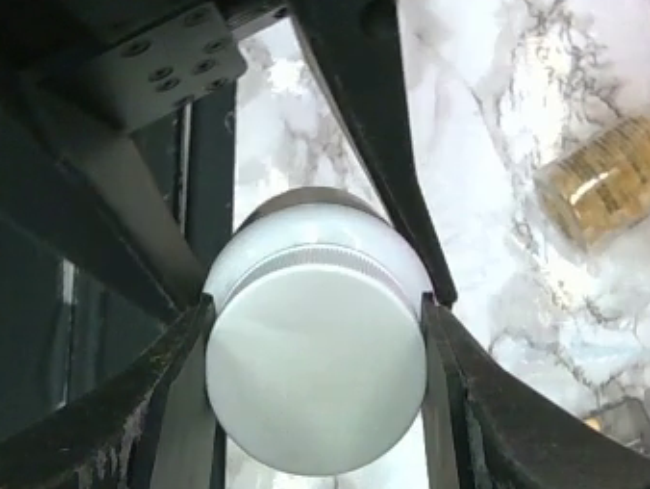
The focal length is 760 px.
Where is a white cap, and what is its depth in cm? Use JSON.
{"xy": [316, 347], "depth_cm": 12.8}
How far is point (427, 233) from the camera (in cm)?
17.5
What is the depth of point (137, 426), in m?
0.089
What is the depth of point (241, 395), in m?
0.129
